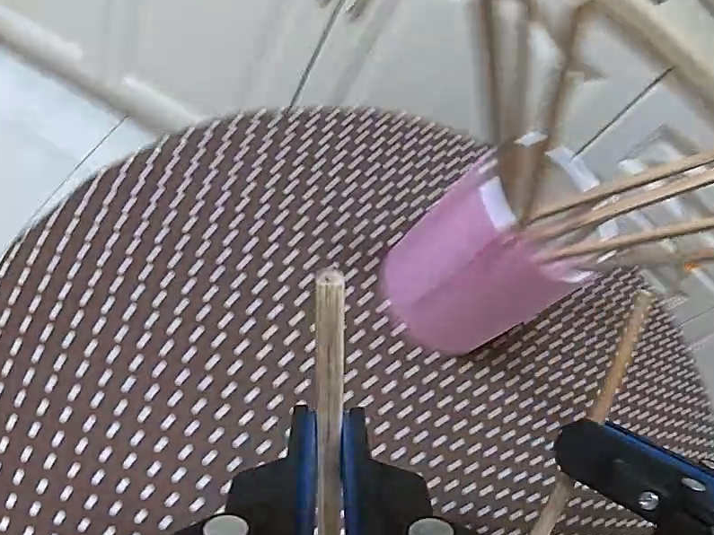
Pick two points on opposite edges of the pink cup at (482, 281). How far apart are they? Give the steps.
Actual size ≈ 7.3 cm
Edge pixels: (423, 215), (519, 323)
Size in pixels = sqrt((519 - 423)^2 + (323 - 215)^2) = 144 px
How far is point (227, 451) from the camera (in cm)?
24.7
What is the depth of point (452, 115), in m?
0.767
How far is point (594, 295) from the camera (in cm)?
38.1
